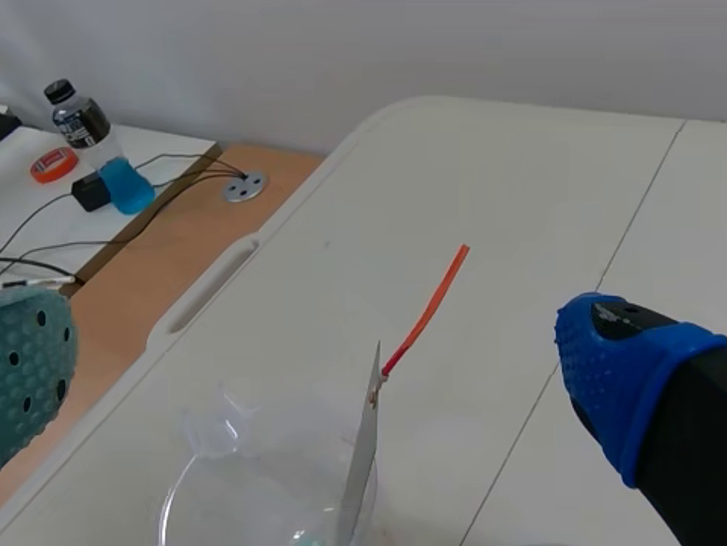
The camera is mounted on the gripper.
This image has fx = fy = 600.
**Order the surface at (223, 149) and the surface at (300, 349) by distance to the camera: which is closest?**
surface at (300, 349)

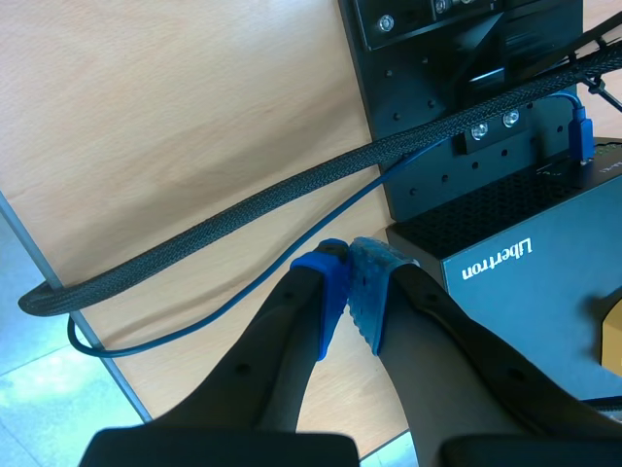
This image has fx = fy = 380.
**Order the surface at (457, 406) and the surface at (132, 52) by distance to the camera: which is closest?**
surface at (457, 406)

